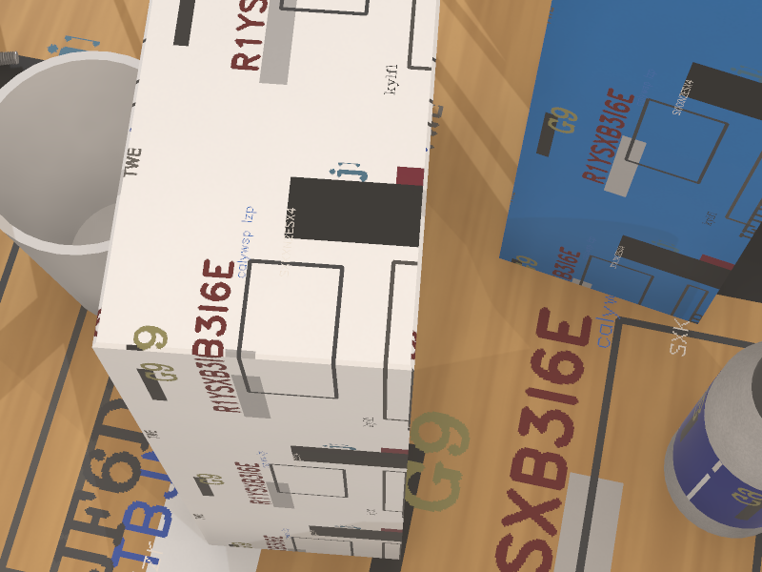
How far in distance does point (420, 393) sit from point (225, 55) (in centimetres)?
19.7

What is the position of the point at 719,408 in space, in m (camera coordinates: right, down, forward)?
(0.094, 0.034, 0.375)

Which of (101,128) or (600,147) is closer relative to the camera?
(600,147)

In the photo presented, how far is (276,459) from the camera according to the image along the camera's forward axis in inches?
12.77

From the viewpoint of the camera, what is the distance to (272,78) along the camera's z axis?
27.8 cm

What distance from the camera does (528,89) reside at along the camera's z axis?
49.6 centimetres

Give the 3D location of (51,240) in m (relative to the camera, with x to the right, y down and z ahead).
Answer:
(-0.110, -0.015, 0.449)

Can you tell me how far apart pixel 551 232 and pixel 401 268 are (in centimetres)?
18.3

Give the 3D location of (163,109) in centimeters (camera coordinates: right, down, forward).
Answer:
(-4.5, -3.6, 27.5)

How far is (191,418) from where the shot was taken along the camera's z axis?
0.976 feet

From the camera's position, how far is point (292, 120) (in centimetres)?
27.4

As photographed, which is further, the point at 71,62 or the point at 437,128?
the point at 437,128

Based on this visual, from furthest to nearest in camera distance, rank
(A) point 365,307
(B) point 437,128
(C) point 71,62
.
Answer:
(B) point 437,128, (C) point 71,62, (A) point 365,307

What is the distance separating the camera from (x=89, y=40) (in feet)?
1.654

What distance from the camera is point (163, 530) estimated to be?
43.5 cm

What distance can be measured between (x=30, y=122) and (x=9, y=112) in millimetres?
11

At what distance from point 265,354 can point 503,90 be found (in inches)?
10.39

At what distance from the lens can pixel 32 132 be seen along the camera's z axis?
0.422 m

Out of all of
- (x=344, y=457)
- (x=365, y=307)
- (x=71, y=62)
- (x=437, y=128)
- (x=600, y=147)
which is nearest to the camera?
(x=365, y=307)

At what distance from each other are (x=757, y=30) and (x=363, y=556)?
21.1 centimetres

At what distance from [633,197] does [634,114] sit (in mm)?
45

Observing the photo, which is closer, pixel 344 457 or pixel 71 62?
pixel 344 457

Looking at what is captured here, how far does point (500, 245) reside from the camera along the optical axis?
0.472 metres
